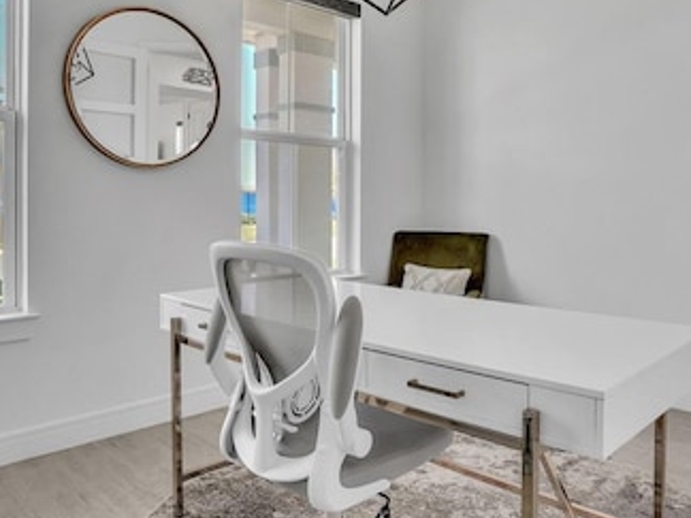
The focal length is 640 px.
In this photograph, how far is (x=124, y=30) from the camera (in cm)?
297

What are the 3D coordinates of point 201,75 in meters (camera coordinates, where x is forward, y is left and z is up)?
(3.22, 0.72, 0.94)

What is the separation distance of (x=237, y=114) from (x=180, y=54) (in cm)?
42

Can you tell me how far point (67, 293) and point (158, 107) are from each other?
0.95 metres

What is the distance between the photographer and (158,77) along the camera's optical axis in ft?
10.2

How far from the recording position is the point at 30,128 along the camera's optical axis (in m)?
2.76

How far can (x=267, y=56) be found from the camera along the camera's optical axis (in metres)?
3.62

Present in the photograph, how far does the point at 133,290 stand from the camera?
313cm

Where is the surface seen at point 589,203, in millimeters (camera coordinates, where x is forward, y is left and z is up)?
(3542, -1402, 322)

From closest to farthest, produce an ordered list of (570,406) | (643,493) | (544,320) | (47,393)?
1. (570,406)
2. (544,320)
3. (643,493)
4. (47,393)

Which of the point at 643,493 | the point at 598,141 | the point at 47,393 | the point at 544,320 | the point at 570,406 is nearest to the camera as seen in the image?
the point at 570,406

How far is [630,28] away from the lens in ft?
10.7

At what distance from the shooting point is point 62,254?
2.90 meters

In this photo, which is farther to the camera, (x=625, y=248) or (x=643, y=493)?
(x=625, y=248)

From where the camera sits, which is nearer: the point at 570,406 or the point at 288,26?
the point at 570,406

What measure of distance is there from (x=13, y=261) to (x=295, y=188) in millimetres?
1542

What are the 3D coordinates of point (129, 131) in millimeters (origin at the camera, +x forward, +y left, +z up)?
(3032, 1005, 610)

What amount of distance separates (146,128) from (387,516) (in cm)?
204

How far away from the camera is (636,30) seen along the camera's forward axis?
3252 mm

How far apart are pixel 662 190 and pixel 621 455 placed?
1388mm

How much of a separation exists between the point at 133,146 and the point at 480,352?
2.19 m

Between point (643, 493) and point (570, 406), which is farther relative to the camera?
point (643, 493)

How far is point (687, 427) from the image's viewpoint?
3.06 meters
